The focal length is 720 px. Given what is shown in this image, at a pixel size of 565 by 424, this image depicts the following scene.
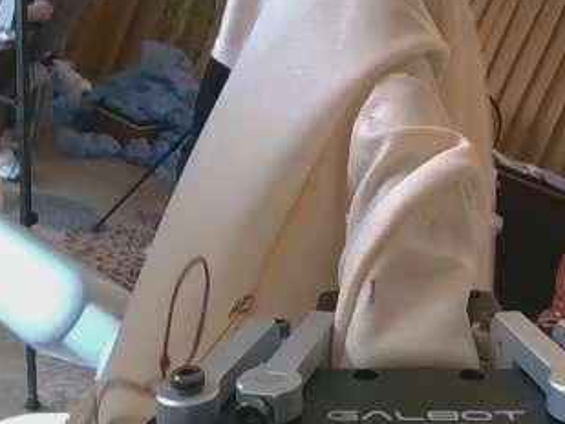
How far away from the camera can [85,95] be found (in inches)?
147.73

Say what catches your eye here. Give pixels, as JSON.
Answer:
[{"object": "garment", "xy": [394, 249]}]

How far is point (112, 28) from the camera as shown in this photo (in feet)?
14.996

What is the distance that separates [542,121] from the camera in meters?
5.246

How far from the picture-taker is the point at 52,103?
150.06 inches

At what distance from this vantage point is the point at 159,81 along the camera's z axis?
421.7cm

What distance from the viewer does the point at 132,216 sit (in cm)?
328.3
